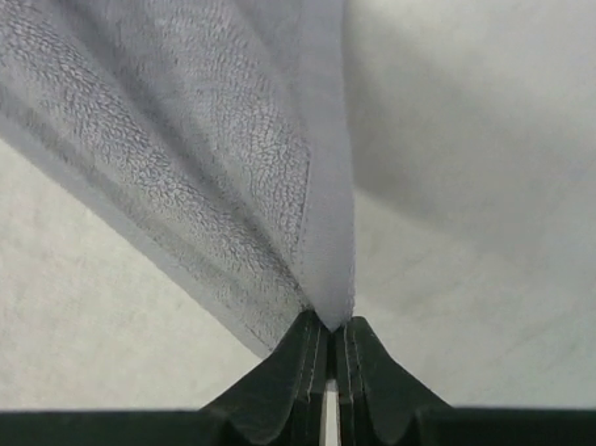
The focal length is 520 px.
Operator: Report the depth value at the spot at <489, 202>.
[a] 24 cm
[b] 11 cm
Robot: [a]
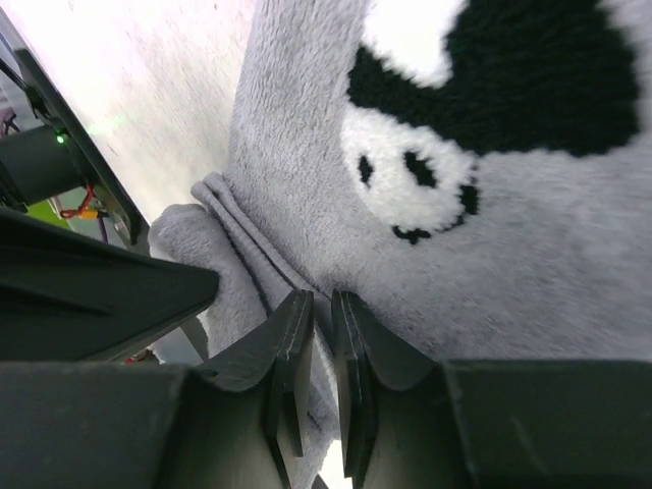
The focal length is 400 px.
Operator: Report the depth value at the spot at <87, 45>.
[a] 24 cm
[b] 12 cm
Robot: [a]
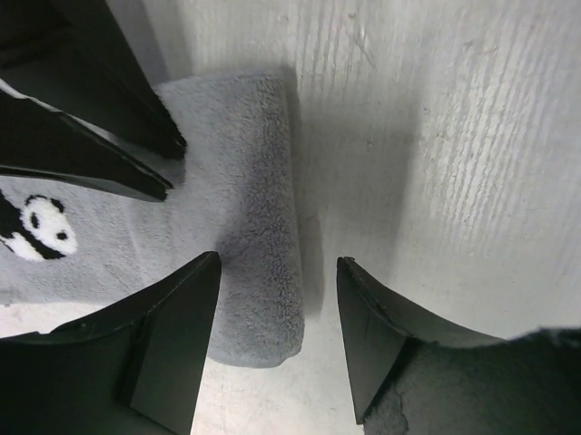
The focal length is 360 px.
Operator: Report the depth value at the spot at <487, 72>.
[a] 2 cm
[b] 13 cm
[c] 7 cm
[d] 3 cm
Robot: [b]
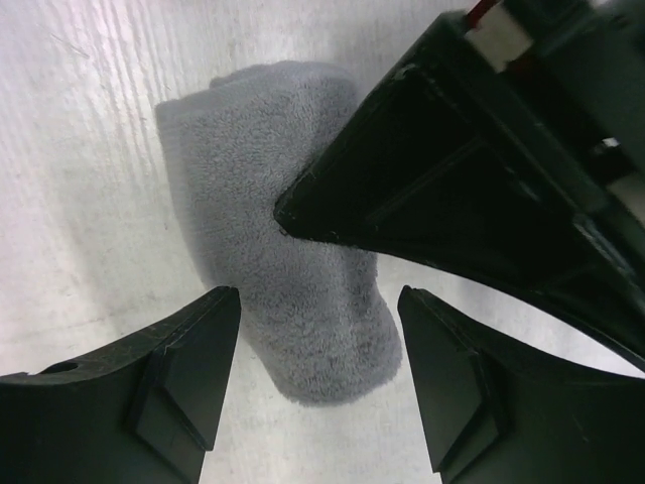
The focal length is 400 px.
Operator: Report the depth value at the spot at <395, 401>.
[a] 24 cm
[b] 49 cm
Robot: [a]
